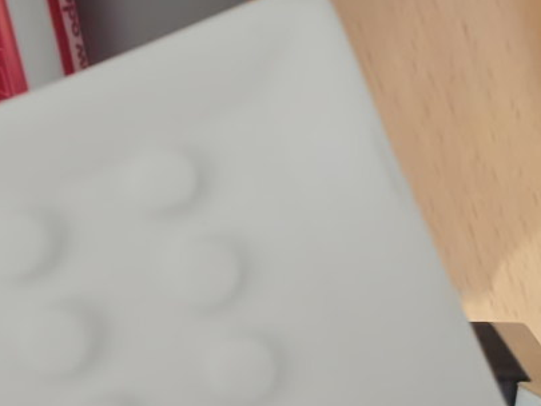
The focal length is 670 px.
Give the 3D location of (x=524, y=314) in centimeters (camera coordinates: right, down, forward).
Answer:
(4.5, 2.0, 12.3)

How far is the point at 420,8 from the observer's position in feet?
0.33

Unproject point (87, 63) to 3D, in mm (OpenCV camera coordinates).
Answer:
(-33, -25, 119)

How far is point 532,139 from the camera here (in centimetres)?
10.9

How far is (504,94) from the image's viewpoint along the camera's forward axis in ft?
0.35

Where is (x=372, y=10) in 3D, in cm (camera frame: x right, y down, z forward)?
(1.5, -2.9, 10.1)

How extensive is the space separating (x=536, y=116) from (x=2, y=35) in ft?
0.28

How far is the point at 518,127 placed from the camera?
109 millimetres

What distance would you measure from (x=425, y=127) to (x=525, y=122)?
1.6 cm

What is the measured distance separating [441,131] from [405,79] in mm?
11

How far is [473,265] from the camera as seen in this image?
11.8 centimetres

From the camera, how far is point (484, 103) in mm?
107

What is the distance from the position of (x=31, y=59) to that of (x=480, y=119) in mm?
73

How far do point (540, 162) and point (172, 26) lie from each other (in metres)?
0.07

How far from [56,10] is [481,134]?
0.07 meters

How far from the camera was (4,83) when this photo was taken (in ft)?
0.35

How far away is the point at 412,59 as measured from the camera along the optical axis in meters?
0.10

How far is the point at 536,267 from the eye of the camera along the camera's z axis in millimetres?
119
